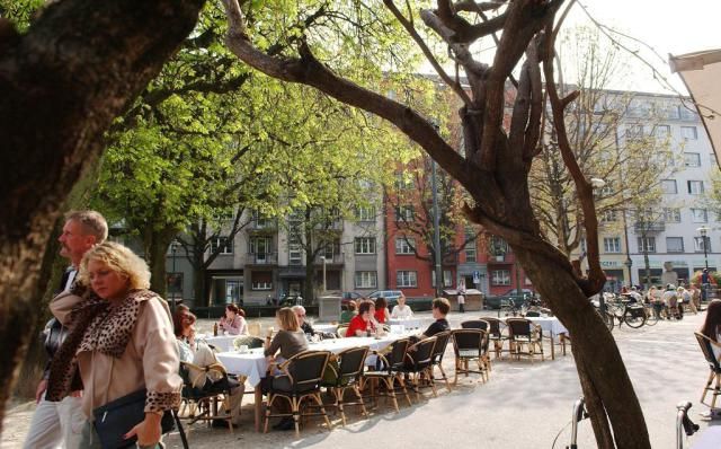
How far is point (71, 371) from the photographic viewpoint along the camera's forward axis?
3188 mm

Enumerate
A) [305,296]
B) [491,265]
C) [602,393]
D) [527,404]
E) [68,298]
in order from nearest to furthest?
[602,393] → [68,298] → [527,404] → [305,296] → [491,265]

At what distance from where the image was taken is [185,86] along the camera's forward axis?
11.4m

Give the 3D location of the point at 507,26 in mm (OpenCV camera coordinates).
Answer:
(791, -1064, 3010)

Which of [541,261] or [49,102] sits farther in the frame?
[541,261]

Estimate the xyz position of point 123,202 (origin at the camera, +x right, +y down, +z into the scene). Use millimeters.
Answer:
(-6927, -642, 16344)

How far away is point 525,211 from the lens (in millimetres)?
2893

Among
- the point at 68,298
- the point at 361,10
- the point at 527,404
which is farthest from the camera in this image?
the point at 361,10

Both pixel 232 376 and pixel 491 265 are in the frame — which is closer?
pixel 232 376

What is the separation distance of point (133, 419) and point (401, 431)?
461 centimetres

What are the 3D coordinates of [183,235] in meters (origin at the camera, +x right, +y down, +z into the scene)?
(-13.49, 0.81, 42.53)

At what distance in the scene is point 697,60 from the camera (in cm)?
393

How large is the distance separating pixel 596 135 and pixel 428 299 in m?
21.0

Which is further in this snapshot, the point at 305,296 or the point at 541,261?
the point at 305,296

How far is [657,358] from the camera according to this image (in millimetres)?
12516

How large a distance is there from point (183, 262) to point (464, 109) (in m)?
52.2

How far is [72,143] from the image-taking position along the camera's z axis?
118 centimetres

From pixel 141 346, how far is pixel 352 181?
28062 millimetres

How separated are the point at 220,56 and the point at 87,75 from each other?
1137 centimetres

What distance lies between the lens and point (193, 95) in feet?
41.2

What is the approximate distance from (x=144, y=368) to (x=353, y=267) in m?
52.5

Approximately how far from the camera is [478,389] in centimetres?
966

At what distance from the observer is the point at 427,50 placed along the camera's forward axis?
392cm
